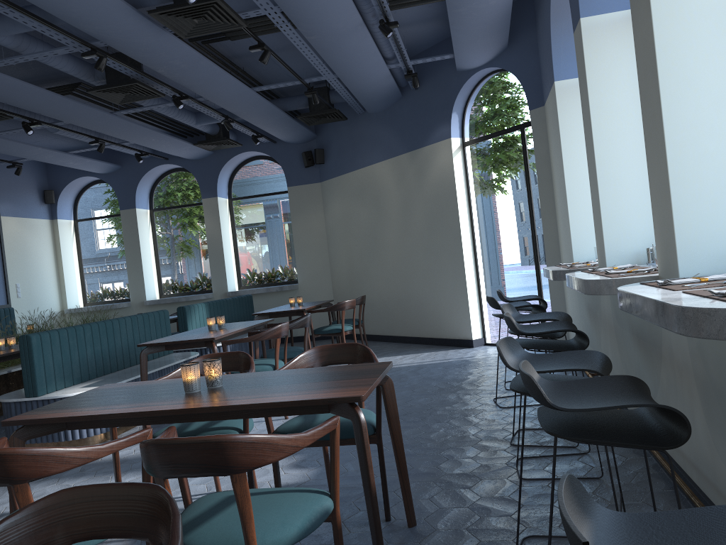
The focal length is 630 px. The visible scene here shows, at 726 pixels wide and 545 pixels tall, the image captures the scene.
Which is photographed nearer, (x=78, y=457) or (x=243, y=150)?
(x=78, y=457)

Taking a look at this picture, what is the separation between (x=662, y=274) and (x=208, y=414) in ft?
6.88

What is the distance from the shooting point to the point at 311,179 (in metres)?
10.8

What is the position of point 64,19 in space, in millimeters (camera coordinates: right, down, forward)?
(-2402, -2032, 5054)

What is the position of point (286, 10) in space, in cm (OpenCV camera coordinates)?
(-65, -224, 538)

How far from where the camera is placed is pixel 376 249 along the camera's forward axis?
957cm

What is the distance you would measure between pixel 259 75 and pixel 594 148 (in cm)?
551

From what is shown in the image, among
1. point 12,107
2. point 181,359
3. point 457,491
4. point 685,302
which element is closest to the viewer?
point 685,302

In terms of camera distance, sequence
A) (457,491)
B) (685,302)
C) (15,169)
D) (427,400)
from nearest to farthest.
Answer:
1. (685,302)
2. (457,491)
3. (427,400)
4. (15,169)

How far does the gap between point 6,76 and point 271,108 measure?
3224 millimetres

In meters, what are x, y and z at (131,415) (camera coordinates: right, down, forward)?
(-0.86, 0.53, 2.32)

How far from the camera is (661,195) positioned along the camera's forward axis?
278cm

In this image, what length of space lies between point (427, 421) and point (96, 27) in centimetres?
413

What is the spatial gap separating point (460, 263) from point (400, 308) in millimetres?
1482

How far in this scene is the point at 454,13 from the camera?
584cm

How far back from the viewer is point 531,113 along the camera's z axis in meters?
6.89

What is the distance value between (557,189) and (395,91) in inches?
115

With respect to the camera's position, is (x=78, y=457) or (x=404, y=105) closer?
(x=78, y=457)

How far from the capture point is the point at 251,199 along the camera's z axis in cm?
1149

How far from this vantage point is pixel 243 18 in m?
5.56

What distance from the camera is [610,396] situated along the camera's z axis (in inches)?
72.3

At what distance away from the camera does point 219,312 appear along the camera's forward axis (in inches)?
331

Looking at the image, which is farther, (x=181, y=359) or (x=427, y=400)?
(x=181, y=359)
